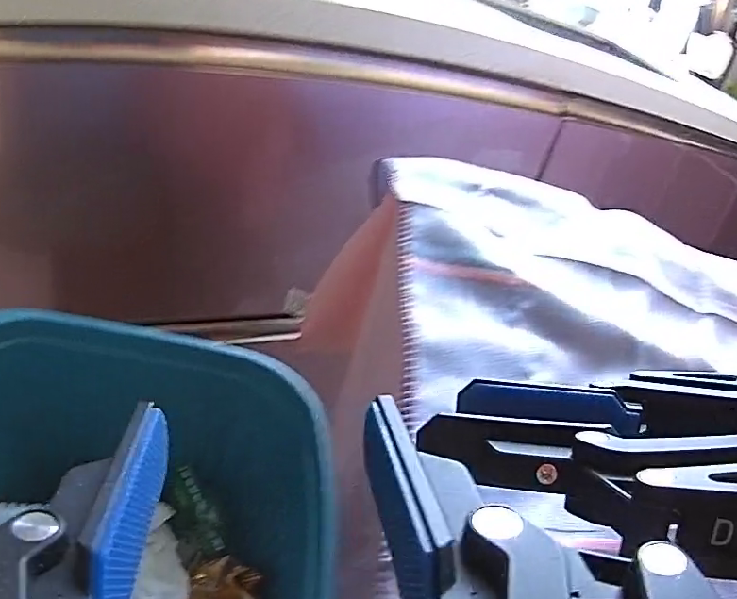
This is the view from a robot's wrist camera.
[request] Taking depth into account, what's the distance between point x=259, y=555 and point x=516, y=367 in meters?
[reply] 0.171
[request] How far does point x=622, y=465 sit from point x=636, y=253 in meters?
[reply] 0.305
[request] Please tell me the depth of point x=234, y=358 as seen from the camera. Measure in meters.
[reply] 0.291
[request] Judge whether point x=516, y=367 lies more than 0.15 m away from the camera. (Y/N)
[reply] Y
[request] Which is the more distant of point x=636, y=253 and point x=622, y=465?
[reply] point x=636, y=253
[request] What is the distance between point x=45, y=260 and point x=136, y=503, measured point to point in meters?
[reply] 0.490
